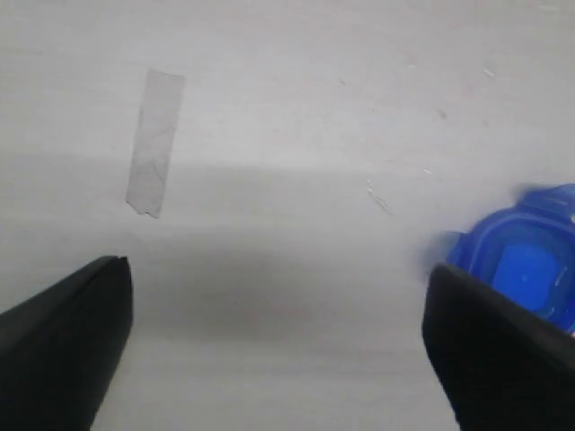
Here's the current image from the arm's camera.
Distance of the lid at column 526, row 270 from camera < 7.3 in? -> No.
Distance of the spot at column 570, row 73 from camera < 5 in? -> No.
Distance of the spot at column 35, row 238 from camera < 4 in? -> No.
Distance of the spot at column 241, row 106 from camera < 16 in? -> Yes.
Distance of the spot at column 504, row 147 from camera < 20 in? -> Yes.
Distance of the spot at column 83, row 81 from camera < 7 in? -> No.
